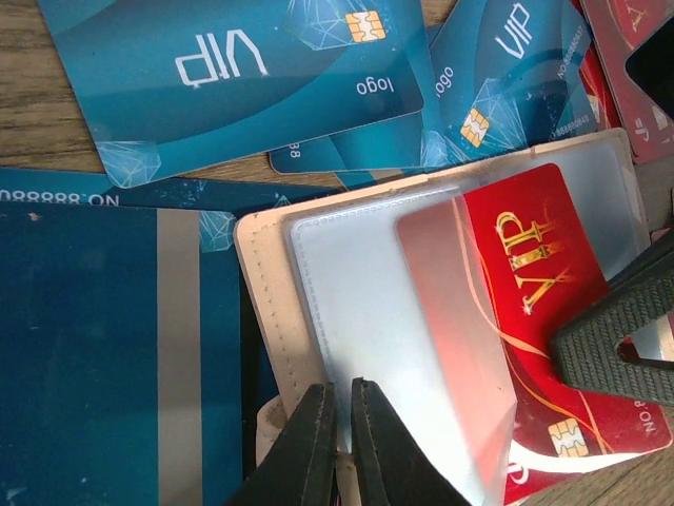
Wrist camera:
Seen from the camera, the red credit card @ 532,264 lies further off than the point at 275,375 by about 23mm.
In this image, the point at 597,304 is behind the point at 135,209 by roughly 26mm.
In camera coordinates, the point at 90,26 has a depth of 86mm.
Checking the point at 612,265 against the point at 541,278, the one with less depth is the point at 541,278.
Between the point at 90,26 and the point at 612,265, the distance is 172mm.
